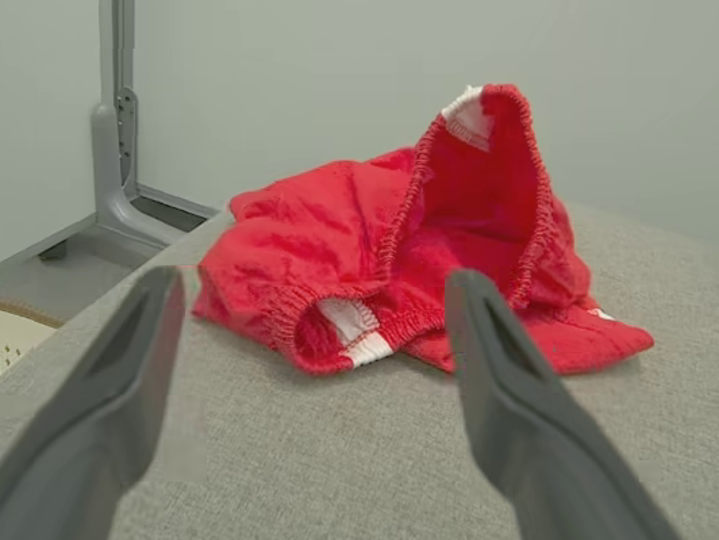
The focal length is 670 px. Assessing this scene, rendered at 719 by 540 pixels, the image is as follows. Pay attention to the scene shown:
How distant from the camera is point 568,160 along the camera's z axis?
0.841 metres

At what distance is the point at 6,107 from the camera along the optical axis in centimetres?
73.9

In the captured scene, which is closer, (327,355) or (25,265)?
(327,355)

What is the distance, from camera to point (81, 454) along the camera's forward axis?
70mm

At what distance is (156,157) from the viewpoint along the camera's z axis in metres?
1.053

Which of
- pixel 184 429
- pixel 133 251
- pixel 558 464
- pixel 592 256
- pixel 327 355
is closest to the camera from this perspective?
pixel 558 464

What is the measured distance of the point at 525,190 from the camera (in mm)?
336

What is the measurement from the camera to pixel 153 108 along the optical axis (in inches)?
40.04

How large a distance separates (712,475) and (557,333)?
0.297 ft

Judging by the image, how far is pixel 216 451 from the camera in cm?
26.8

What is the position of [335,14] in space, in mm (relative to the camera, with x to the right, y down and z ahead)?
(-31, -337, 860)

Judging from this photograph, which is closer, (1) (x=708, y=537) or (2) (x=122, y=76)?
(1) (x=708, y=537)

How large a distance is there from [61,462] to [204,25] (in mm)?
956

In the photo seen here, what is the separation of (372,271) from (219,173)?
74.8 centimetres

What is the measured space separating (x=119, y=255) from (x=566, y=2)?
709mm

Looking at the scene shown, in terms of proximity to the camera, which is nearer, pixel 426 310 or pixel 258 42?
pixel 426 310

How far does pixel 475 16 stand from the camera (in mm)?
806

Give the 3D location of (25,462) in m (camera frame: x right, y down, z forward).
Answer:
(-0.036, 0.021, 0.067)

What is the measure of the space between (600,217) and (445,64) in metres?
0.384

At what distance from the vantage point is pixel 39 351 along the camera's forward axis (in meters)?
0.329

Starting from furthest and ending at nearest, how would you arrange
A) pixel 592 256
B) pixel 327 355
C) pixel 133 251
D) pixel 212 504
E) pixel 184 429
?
1. pixel 133 251
2. pixel 592 256
3. pixel 327 355
4. pixel 184 429
5. pixel 212 504

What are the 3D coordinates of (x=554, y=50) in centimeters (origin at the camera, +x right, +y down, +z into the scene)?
(22.8, -25.8, 79.3)

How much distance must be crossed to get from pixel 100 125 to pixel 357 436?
0.776 metres
